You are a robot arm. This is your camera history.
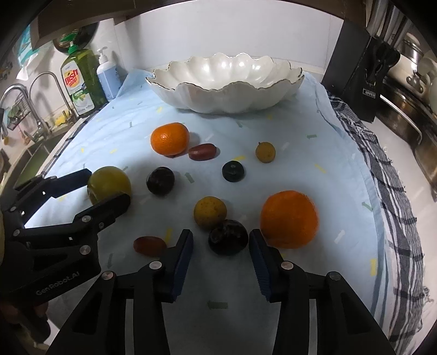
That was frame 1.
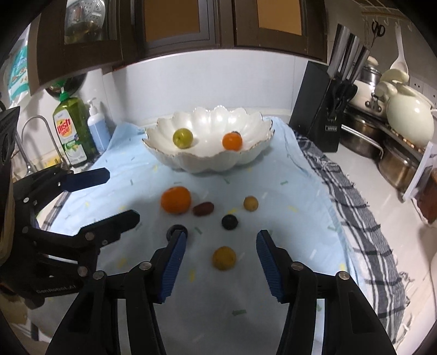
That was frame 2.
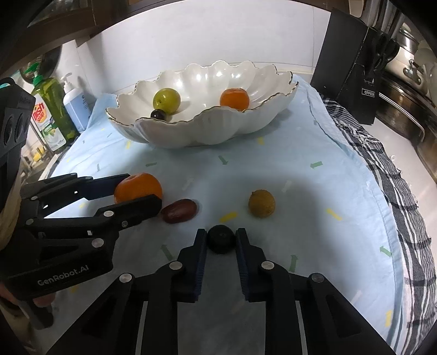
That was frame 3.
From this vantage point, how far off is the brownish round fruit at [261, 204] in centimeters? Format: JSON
{"estimate_cm": 12.8}

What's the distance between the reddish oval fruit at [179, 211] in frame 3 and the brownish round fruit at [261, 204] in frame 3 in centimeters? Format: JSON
{"estimate_cm": 6.7}

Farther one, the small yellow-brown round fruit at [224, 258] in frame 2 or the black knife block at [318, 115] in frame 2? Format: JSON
{"estimate": "black knife block"}

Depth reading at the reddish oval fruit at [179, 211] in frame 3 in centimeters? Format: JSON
{"estimate_cm": 13.7}

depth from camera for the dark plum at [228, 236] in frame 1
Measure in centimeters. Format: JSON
{"estimate_cm": 10.9}

